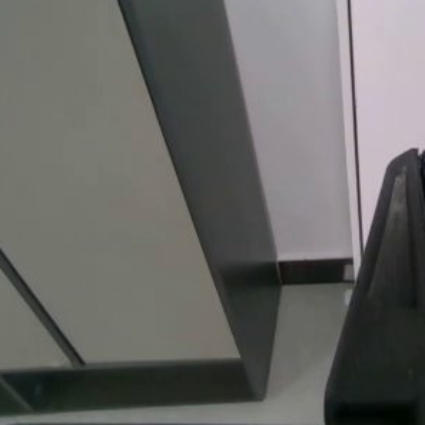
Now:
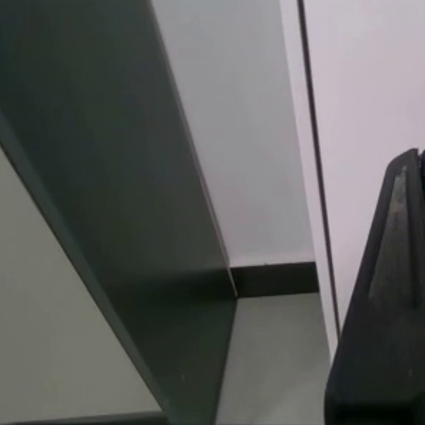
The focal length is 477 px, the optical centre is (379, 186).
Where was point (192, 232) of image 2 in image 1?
[257, 235]
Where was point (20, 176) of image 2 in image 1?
[188, 205]
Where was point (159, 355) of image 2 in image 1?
[241, 320]
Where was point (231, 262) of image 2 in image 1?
[278, 257]
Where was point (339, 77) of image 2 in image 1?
[374, 156]
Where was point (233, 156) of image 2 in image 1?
[287, 180]
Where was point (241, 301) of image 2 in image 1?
[284, 288]
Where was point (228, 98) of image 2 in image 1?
[287, 139]
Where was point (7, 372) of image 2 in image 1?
[146, 326]
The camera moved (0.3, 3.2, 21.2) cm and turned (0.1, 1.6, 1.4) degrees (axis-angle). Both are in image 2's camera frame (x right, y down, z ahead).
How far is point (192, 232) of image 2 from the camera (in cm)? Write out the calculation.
In image 1: (257, 235)
Lens distortion: small
Without the rotation = (257, 235) rotated by (-0.1, -1.6, -1.4) degrees = (244, 239)
Shift in x = 244 - 192 = 52 px
Pixels from centre = 244 - 379 = -135 px
Depth = (focal length · move right - pixels from centre · move ahead) / shift = (477 · 0.3 - (-135) · 21.2) / 52 = (143.1 - (-2862)) / 52 = 3005.1 / 52 = 57.8 cm
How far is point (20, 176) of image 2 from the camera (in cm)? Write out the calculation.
In image 1: (188, 205)
Lens distortion: small
Without the rotation = (188, 205) rotated by (-0.1, -1.6, -1.4) degrees = (173, 211)
Shift in x = 173 - 20 = 153 px
Pixels from centre = 173 - 379 = -206 px
Depth = (focal length · move right - pixels from centre · move ahead) / shift = (477 · 0.3 - (-206) · 21.2) / 153 = (143.1 - (-4367.2)) / 153 = 4510.3 / 153 = 29.5 cm
